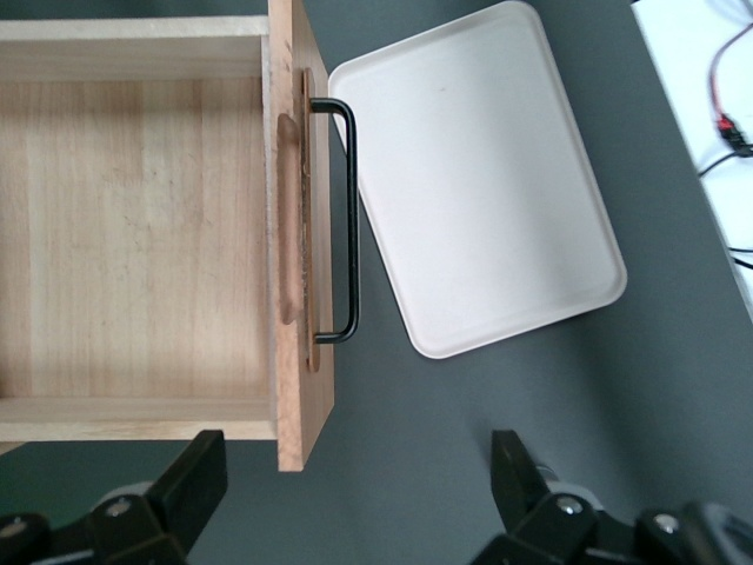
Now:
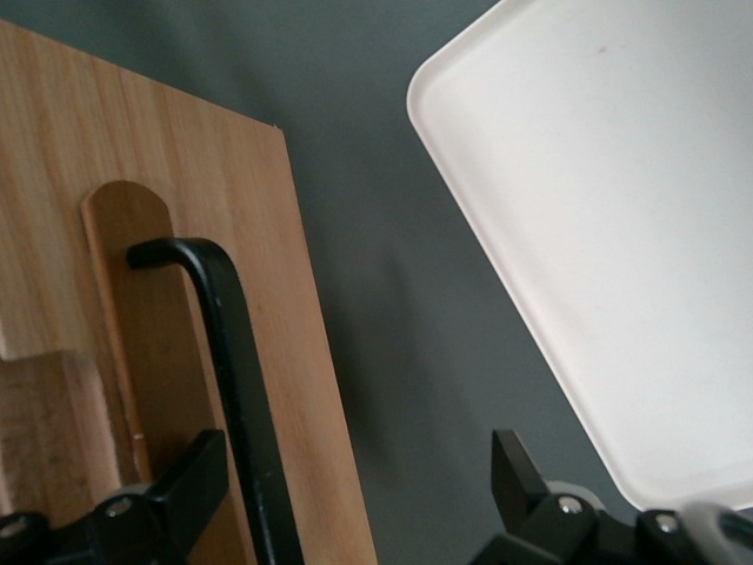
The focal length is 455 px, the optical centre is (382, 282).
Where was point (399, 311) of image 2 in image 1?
hidden
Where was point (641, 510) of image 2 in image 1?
[421, 355]
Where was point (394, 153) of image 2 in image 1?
hidden
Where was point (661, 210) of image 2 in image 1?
[457, 183]
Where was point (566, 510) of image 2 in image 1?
on the gripper
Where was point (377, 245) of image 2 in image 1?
hidden
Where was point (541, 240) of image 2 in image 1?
[392, 189]
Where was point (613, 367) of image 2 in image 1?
[419, 270]
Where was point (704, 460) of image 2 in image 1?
[457, 326]
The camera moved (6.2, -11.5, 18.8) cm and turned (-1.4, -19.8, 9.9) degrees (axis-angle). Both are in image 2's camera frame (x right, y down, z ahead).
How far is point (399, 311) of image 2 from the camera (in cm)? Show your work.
In image 1: hidden, so can't triangulate
Depth by eye: about 39.2 cm
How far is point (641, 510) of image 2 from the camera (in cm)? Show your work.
In image 1: (421, 355)
Lens distortion: small
Corrected for the turn = (421, 355) rotated by (1.4, 19.8, -9.9) degrees = (603, 327)
Shift in y = 327 - 510 = -183 px
Pixels from centre = 327 - 282 = 45 px
Depth = (focal length * move down - pixels from centre * move ahead) / shift = (455 * (-11.5) - 45 * 18.8) / (-183) = (-5232.5 - 846) / (-183) = -6078.5 / (-183) = 33.2 cm
